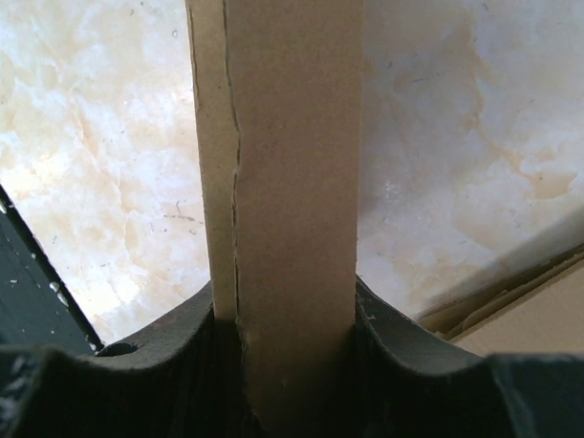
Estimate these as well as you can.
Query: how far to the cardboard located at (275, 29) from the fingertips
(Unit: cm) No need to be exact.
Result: 9
